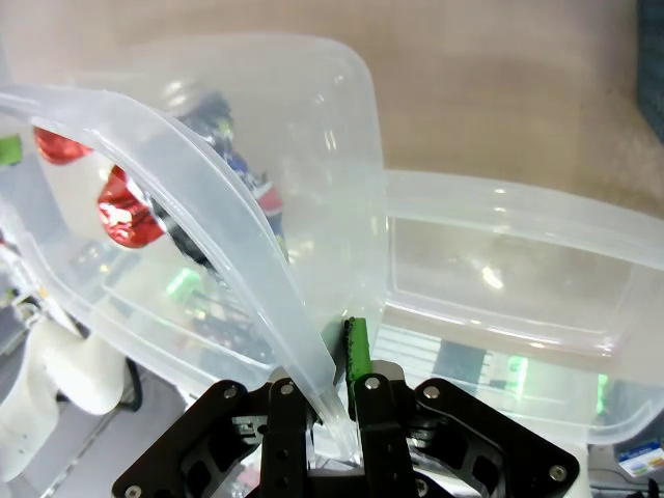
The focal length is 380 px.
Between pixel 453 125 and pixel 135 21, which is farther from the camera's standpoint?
pixel 135 21

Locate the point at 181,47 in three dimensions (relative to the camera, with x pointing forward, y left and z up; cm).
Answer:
(31.2, 15.0, 20.7)

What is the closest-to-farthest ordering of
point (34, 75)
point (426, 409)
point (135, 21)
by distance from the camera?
point (426, 409) < point (135, 21) < point (34, 75)

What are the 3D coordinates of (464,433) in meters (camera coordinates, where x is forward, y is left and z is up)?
(0.089, -0.035, -0.047)

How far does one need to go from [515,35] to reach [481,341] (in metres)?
0.30

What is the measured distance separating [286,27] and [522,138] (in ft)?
0.67

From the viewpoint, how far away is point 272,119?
0.31 m

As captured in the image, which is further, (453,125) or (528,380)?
(528,380)

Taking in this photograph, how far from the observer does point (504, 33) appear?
205 mm

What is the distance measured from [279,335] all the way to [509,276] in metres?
0.28

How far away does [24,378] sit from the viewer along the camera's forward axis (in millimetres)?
518

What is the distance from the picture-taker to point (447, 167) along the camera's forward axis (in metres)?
0.29

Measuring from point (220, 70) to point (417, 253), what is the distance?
0.824 feet

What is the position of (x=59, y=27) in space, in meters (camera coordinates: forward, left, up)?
(0.360, 0.391, 0.329)

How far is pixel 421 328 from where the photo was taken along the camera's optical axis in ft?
1.34

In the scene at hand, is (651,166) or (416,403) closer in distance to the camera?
(416,403)

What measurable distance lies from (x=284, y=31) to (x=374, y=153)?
0.419 ft

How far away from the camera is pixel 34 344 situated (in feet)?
1.81

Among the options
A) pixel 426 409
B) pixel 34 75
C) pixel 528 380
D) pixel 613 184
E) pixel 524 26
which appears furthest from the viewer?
pixel 34 75

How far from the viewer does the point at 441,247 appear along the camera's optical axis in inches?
13.18

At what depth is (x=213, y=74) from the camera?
0.31m

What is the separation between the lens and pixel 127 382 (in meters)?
0.62

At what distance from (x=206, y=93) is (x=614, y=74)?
1.130ft
